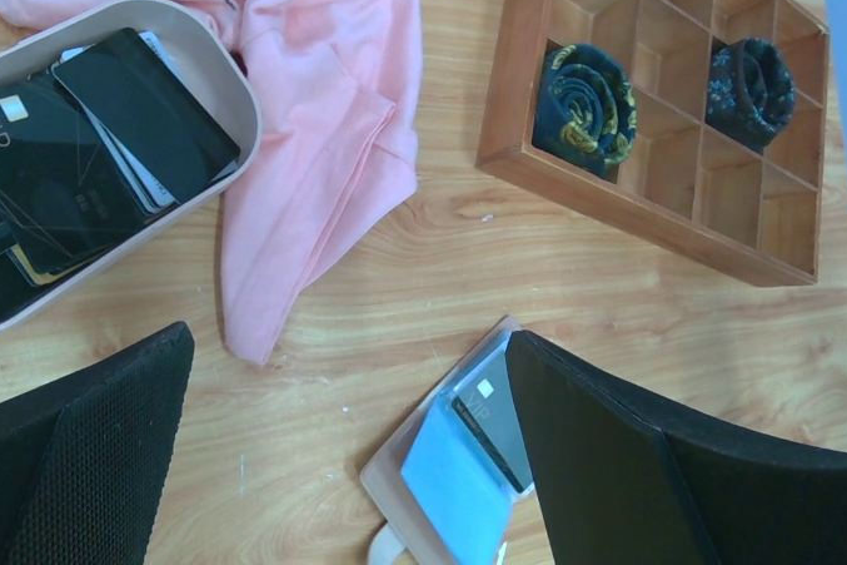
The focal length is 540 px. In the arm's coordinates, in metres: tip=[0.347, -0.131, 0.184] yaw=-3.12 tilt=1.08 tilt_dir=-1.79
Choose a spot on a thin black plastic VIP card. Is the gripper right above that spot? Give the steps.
Thin black plastic VIP card: at (43, 160)
Spot straight below the gripper: (232, 343)
Error right in the picture: about -0.097 m
Error up in the picture: about 0.081 m
Picture right, in the arm's axes = (cos(yaw), sin(yaw)) = (cos(-3.12), sin(-3.12)) = (-1.000, -0.022)
Picture up, in the arm's axes = (-sin(yaw), cos(yaw)) = (0.022, -1.000)
Move = error right * picture right + error up * picture up = -0.097 * (-1.000, -0.022) + 0.081 * (0.022, -1.000) = (0.099, -0.079) m
Goal = tip + move = (0.347, -0.131) + (0.099, -0.079) = (0.446, -0.210) m
Length of the move = sqrt(0.099^2 + (-0.079)^2) = 0.127 m
Lined up (within 0.02 m)? 0.127 >= 0.02, so no
